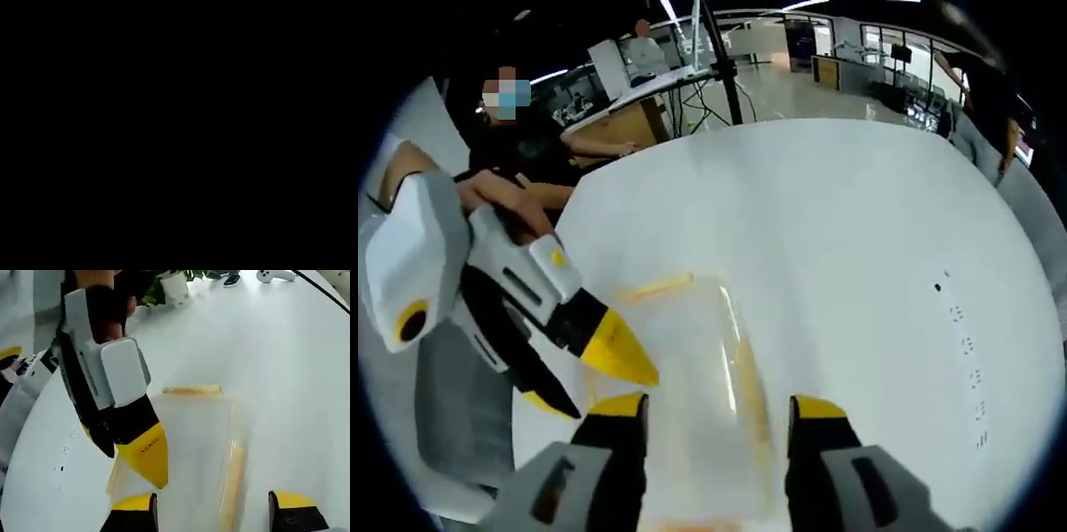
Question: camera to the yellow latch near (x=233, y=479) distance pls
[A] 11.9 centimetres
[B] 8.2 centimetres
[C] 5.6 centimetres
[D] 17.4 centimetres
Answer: D

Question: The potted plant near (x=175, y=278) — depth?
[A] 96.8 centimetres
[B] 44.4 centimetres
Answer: B

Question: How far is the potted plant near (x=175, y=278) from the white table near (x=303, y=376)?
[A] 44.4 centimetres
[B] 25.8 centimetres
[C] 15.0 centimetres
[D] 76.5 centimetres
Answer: A

